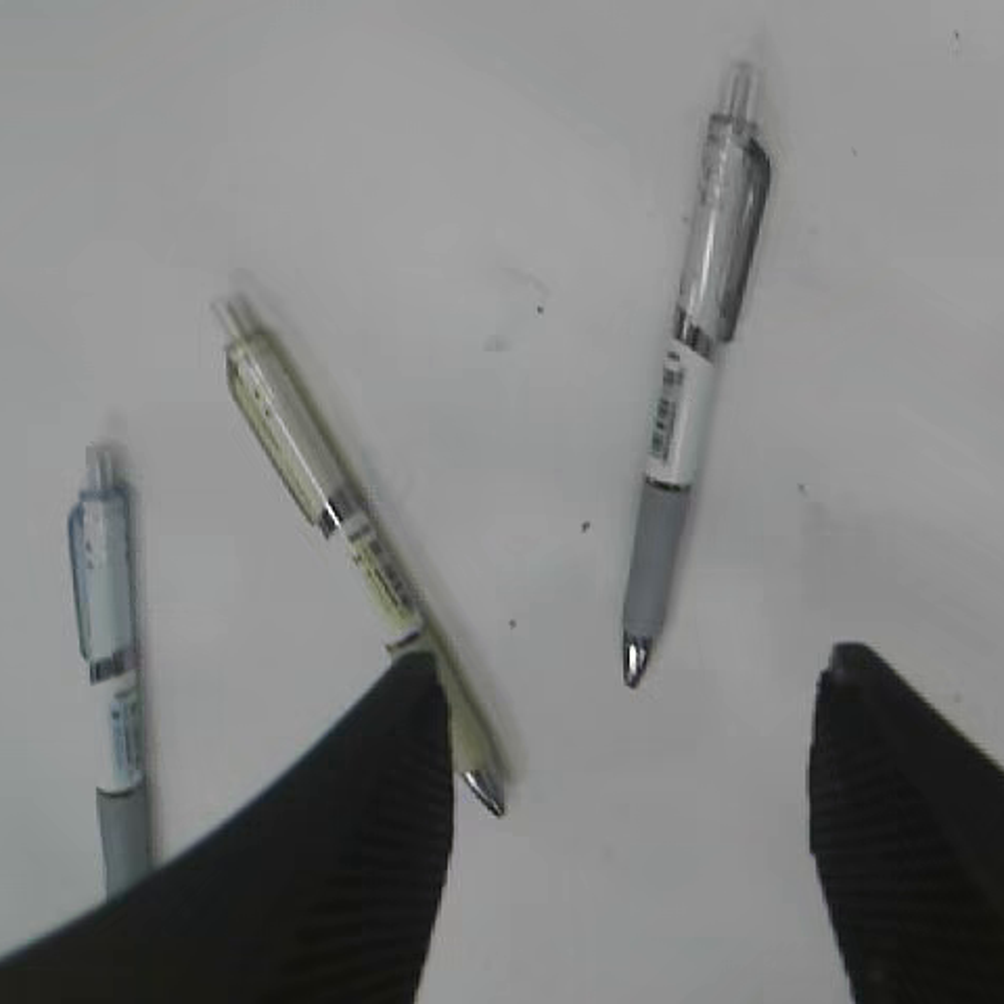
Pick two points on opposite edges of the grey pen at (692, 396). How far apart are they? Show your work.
Physical size ~ 15.0 cm
Endpoints: (641, 678), (754, 67)
Size in pixels = sqrt((754 - 641)**2 + (678 - 67)**2) = 621 px
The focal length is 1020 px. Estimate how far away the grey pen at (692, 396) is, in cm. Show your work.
Depth = focal length * physical size / size in pixels = 1020 * 15.0 / 621 = 24.6 cm
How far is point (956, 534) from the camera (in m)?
0.250
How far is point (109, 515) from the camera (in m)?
0.269
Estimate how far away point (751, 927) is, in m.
0.286
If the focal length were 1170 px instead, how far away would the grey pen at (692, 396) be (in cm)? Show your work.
Depth = focal length * physical size / size in pixels = 1170 * 15.0 / 621 = 28.3 cm
